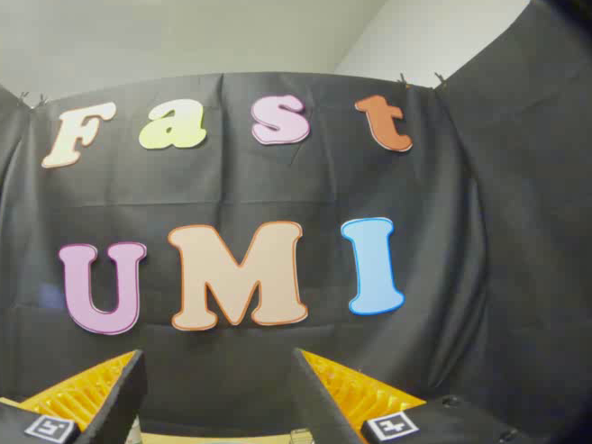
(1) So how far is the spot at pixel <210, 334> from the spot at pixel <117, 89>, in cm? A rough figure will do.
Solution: 115cm
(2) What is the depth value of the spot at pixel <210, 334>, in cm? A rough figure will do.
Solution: 69cm
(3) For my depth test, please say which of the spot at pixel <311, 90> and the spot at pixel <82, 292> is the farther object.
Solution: the spot at pixel <311, 90>
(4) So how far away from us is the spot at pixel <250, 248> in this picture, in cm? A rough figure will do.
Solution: 78cm
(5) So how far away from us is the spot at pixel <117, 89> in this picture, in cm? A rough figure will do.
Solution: 96cm
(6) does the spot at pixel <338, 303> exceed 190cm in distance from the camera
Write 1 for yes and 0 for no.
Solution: 0
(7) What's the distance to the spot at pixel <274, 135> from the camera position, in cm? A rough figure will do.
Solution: 95cm
